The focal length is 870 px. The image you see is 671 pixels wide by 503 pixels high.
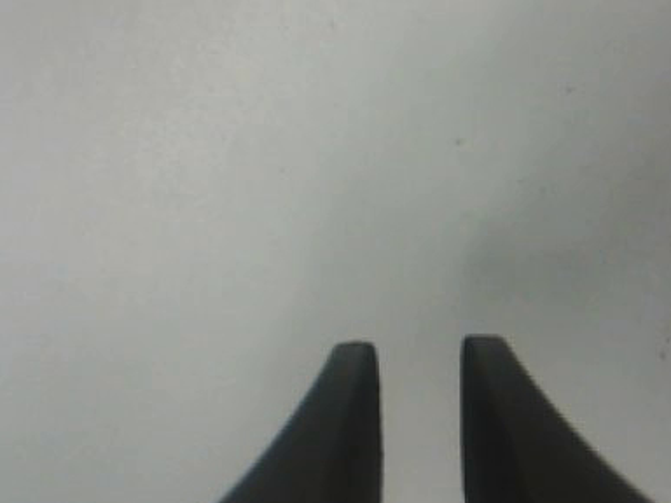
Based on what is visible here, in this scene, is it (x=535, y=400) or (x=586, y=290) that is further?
(x=586, y=290)

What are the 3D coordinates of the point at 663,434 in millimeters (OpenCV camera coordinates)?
(74, 41, 196)

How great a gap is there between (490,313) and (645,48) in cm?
6.6

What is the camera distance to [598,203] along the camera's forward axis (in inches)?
7.17

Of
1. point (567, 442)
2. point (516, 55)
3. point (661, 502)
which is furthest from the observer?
point (661, 502)

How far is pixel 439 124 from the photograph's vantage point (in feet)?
0.595

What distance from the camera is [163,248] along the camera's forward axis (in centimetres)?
19.7

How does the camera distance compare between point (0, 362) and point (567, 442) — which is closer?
point (567, 442)

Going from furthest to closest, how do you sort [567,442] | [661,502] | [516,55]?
1. [661,502]
2. [516,55]
3. [567,442]

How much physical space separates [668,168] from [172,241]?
4.25 inches

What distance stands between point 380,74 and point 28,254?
0.088 meters

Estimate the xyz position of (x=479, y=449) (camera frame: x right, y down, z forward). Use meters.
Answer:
(0.017, 0.023, 0.102)

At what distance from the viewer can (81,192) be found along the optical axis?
0.641 ft

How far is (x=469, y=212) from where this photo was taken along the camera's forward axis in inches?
7.33

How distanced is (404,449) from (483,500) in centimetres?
10.5

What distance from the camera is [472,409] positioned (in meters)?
0.103

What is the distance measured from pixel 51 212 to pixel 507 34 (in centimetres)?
10.6

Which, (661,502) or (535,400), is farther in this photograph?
(661,502)

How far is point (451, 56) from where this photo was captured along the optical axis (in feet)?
0.580

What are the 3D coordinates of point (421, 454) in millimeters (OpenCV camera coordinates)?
(20, 47, 205)

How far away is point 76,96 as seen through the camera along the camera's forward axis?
0.620 feet

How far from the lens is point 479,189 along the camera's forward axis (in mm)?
184

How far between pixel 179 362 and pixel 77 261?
0.032 meters
